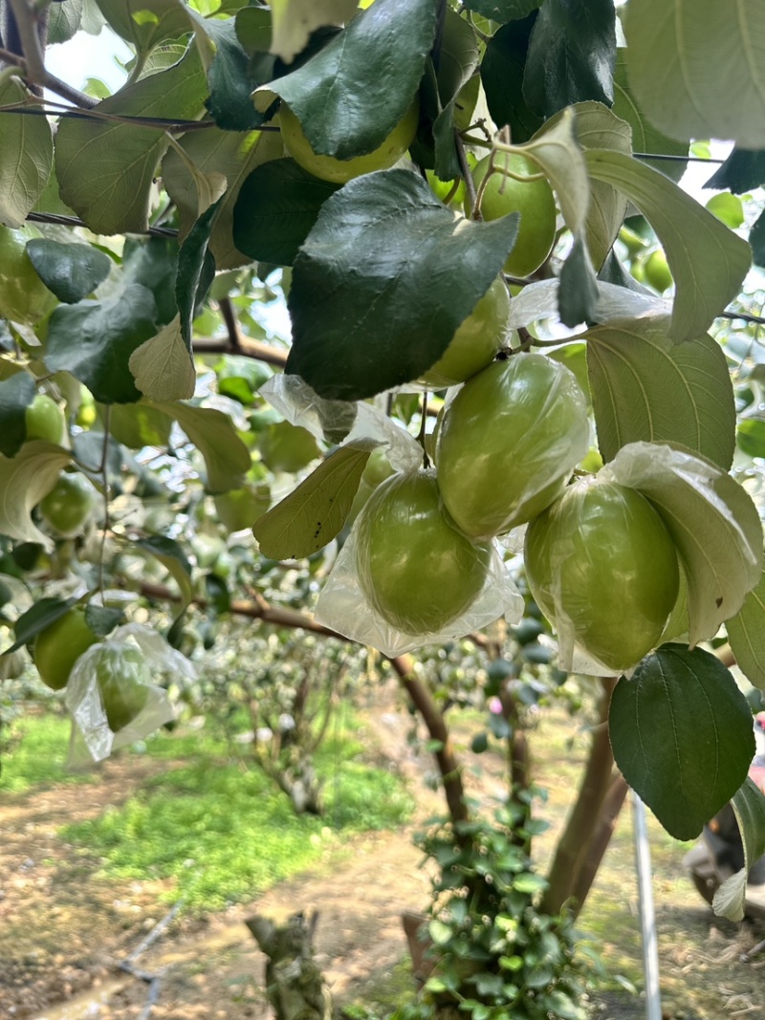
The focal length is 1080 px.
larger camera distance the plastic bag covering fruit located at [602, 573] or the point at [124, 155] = the point at [124, 155]
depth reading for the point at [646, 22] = 37.1 cm
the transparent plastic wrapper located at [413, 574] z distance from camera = 45.4 cm
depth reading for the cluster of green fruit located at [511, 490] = 41.1 cm
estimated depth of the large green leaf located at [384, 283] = 35.0 cm
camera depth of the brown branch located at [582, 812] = 189.2 cm
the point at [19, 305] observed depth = 69.8 cm
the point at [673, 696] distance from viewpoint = 45.8 cm
